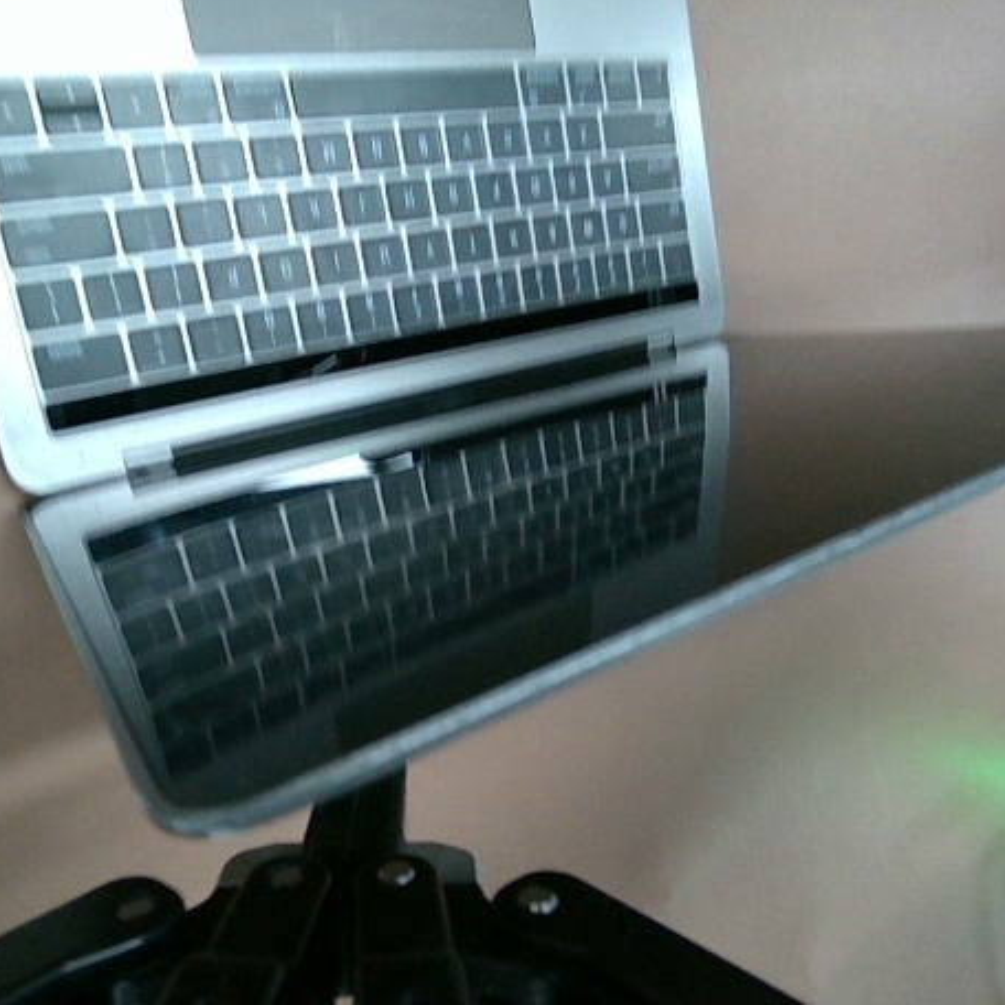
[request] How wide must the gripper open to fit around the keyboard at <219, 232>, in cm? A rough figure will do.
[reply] 10 cm.
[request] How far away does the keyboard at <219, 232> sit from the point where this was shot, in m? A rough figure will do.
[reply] 0.28 m.
